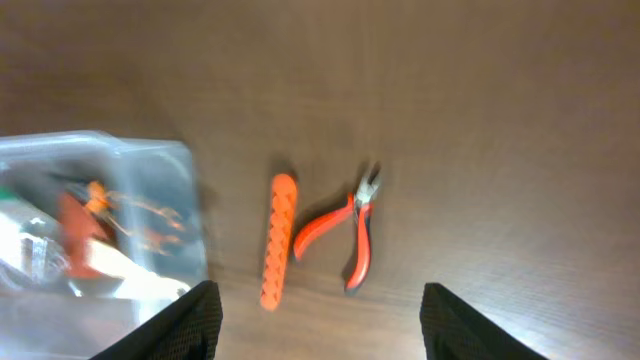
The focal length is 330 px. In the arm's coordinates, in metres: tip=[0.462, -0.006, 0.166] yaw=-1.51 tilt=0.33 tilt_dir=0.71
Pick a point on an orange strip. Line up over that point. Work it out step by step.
Orange strip: at (283, 185)
Spot straight below the gripper: (361, 187)
Error right in the image ~ -0.065 m
Error up in the image ~ -0.001 m
Image right, in the arm's axes = (cos(yaw), sin(yaw)) = (cos(-1.51), sin(-1.51)) = (0.061, -0.998)
Image up, in the arm's axes = (-sin(yaw), cos(yaw)) = (0.998, 0.061)
Move = error right * image right + error up * image up = -0.065 * (0.061, -0.998) + (-0.001) * (0.998, 0.061) = (-0.005, 0.065) m
Goal = tip + move = (0.462, -0.006) + (-0.005, 0.065) = (0.457, 0.059) m
Distance to move = sqrt((-0.005)**2 + 0.065**2) = 0.065 m
Lined up to begin with (within 0.02 m)? 0.065 >= 0.02, so no
